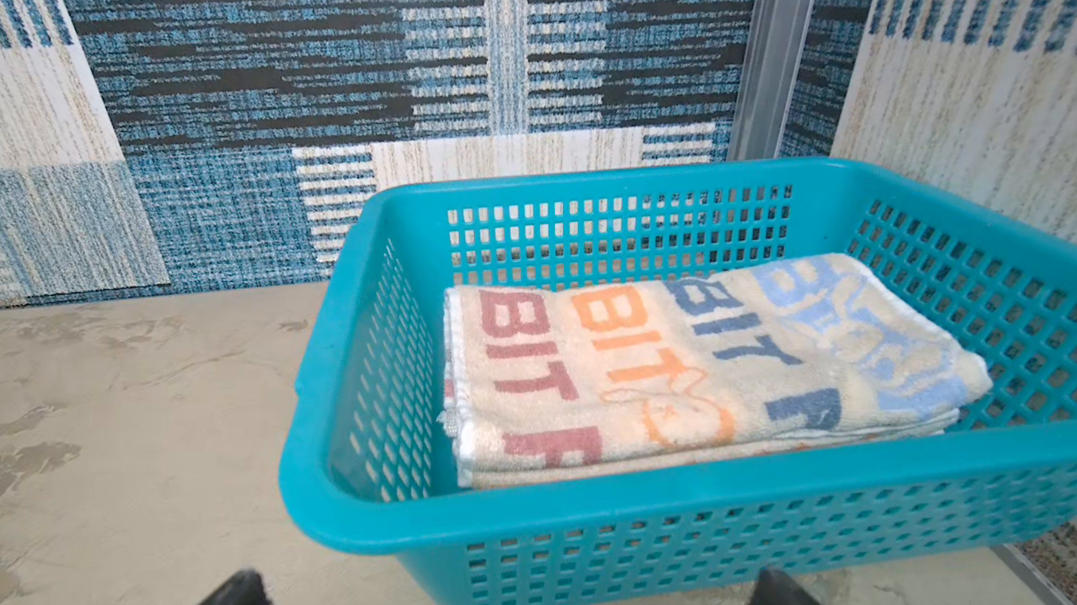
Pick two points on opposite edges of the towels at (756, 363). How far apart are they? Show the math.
True size ≈ 25.4 cm
Edges: (445, 389), (961, 346)
Size in pixels = √((961 − 445)² + (389 − 346)²) = 518 px
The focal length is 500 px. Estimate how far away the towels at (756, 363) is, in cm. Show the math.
Distance from the camera = focal length × true size / size in pixels = 500 × 25.4 / 518 = 24.5 cm
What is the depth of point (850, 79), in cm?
37.0
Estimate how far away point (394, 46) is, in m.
0.42
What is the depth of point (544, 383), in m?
0.26
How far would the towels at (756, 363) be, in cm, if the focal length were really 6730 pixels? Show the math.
Distance from the camera = focal length × true size / size in pixels = 6730 × 25.4 / 518 = 330.0 cm
